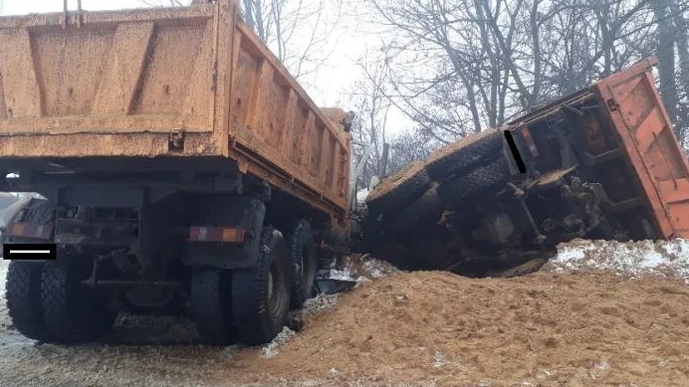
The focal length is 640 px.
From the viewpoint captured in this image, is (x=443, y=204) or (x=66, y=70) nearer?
(x=66, y=70)

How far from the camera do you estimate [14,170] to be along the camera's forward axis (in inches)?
189

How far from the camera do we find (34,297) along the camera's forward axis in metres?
5.20

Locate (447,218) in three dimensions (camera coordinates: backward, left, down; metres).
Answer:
(-7.79, -1.26, 0.31)

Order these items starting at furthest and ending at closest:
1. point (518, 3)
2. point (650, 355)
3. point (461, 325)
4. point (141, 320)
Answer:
1. point (518, 3)
2. point (141, 320)
3. point (461, 325)
4. point (650, 355)

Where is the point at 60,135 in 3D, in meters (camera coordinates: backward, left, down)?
(-4.27, 1.92, -0.39)

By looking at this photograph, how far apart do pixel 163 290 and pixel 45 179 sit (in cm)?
129

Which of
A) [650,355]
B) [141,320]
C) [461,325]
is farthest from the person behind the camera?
[141,320]

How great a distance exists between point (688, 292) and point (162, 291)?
15.0ft

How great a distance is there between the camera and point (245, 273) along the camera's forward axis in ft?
16.2

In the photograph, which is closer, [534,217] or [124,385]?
[124,385]

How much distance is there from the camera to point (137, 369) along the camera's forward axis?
4749mm

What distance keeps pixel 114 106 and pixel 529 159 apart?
498 centimetres

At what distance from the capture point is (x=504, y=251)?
7.73 metres

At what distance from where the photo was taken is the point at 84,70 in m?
4.43

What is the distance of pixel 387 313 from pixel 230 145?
7.02 feet

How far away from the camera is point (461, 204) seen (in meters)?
7.52

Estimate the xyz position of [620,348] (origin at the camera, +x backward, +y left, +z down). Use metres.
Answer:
(-4.44, -1.92, 1.08)

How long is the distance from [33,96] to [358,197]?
6.26 meters

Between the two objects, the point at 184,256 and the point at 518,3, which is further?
the point at 518,3

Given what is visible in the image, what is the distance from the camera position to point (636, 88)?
752cm

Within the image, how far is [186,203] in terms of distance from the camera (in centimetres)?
494

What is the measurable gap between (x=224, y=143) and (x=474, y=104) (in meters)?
12.2
